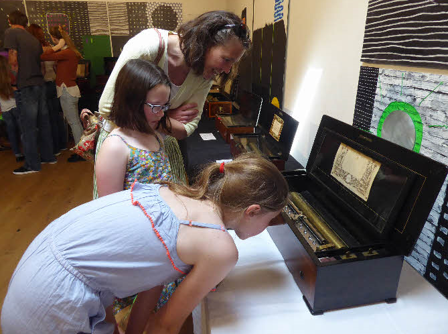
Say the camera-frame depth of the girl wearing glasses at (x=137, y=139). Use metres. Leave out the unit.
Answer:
1.54
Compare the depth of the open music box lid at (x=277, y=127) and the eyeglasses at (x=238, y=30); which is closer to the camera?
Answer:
eyeglasses
